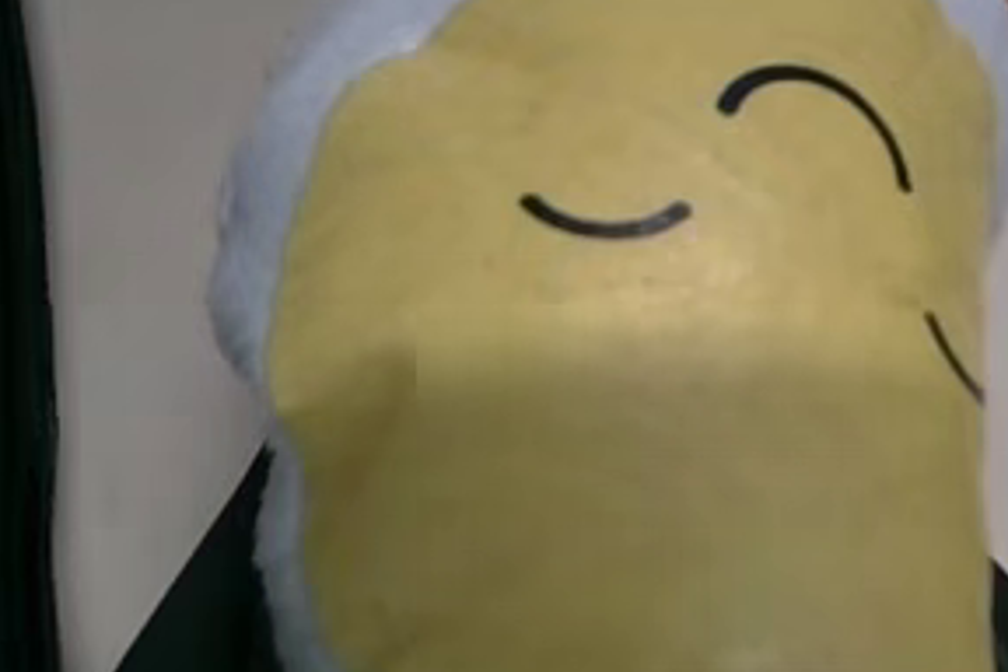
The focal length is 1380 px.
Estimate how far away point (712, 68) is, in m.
0.07
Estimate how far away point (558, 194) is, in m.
0.07
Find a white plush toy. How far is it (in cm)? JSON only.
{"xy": [614, 204], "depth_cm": 6.5}
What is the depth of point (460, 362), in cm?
6.3
